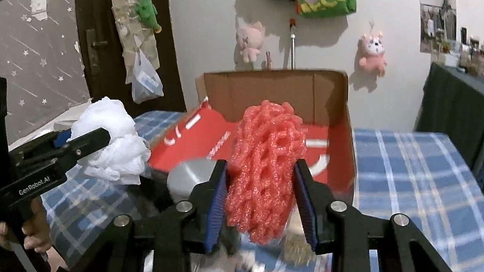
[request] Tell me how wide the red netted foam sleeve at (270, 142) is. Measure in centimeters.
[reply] 3.5
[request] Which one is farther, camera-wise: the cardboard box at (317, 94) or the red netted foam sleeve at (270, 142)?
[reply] cardboard box
